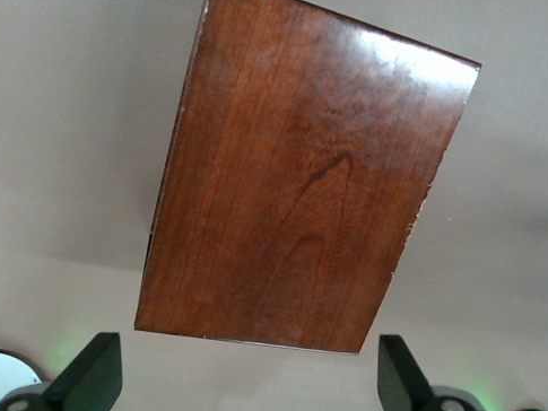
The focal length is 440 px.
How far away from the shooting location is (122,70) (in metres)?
0.548

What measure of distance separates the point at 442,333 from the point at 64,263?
659mm

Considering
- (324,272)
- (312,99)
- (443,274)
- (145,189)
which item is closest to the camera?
(312,99)

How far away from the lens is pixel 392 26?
585 millimetres

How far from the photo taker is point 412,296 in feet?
2.525

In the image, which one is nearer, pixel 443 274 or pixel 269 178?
pixel 269 178

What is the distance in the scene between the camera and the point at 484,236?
0.746m

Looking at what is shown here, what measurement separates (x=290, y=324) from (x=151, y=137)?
306 mm

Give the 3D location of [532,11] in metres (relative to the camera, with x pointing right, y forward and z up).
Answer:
(0.371, 0.611, 0.278)

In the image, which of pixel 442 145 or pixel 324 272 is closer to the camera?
pixel 442 145

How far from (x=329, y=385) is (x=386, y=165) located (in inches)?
21.47

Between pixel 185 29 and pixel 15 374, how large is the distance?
56.8cm

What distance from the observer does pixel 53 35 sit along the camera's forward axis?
520 millimetres

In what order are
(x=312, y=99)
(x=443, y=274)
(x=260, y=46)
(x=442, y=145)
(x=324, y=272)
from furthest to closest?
1. (x=443, y=274)
2. (x=324, y=272)
3. (x=442, y=145)
4. (x=312, y=99)
5. (x=260, y=46)

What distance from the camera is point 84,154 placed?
580 mm

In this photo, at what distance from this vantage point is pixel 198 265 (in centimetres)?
43.3

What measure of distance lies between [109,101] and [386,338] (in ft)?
1.689

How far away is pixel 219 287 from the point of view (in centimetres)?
44.7

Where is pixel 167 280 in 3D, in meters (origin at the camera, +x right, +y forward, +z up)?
(-0.105, 0.434, -0.074)

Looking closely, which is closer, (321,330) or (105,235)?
(321,330)

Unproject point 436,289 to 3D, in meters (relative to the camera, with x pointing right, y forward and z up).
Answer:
(0.287, 0.773, -0.148)

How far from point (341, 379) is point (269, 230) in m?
0.511

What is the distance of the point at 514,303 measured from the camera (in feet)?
2.681
